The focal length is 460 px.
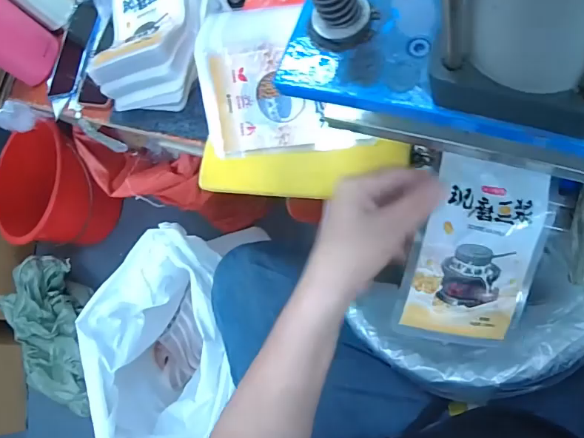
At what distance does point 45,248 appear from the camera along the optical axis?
1568 mm

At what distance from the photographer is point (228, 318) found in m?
0.538

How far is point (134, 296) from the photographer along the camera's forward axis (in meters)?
0.792

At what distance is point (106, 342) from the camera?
782 millimetres

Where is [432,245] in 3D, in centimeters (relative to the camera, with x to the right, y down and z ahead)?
(10.6, 2.1, 33.5)

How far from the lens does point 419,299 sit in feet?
1.119

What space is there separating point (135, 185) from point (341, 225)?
1.936ft

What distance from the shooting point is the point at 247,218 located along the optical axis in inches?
47.09

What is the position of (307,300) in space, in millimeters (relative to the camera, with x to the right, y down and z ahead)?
(10, 57, 318)

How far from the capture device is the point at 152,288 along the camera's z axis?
78.8cm

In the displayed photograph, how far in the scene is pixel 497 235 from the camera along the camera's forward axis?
1.065 feet

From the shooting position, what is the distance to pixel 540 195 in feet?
1.062

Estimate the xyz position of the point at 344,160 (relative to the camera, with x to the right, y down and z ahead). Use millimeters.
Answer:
(47, -53, 405)
